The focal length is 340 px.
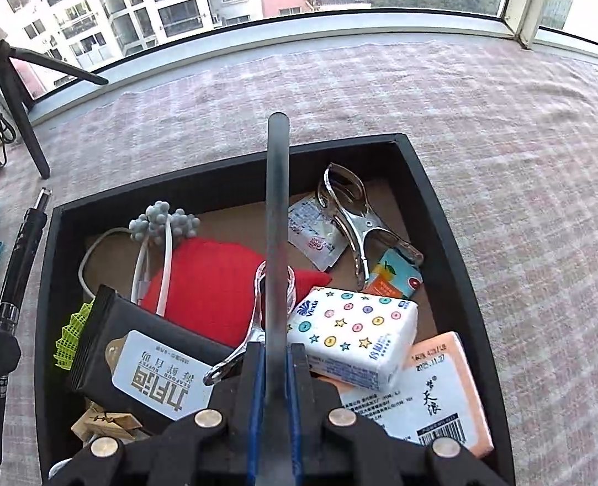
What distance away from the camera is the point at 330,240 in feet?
0.865

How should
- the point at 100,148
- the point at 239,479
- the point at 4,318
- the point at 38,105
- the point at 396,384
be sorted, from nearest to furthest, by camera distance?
the point at 239,479 < the point at 4,318 < the point at 396,384 < the point at 100,148 < the point at 38,105

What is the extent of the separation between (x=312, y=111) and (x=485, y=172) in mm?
196

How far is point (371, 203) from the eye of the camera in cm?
29.1

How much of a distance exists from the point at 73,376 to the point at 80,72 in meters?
0.388

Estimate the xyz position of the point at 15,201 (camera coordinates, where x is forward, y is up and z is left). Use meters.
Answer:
(0.325, 0.061, 0.364)

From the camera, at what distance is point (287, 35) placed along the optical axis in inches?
16.45

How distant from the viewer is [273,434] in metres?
0.105

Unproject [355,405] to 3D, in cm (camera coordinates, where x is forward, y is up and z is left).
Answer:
(17.4, -9.1, -3.3)

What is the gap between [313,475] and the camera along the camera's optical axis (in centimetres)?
6.2

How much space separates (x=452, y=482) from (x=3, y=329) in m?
0.161

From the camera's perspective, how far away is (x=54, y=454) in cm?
15.9

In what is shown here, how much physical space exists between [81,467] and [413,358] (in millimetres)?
178

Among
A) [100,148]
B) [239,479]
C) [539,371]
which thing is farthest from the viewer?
[100,148]

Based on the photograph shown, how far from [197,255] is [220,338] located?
6.7 cm

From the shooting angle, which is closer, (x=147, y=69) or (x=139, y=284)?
(x=139, y=284)

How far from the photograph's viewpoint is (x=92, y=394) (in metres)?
0.176

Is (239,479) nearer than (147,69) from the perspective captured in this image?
Yes

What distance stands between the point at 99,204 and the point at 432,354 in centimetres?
28.1

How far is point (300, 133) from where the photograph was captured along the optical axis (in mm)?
337

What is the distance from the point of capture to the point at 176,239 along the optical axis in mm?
243

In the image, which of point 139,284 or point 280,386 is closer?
point 280,386

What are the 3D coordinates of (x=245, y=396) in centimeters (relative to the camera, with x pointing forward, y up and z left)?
(8.5, -4.2, 1.4)
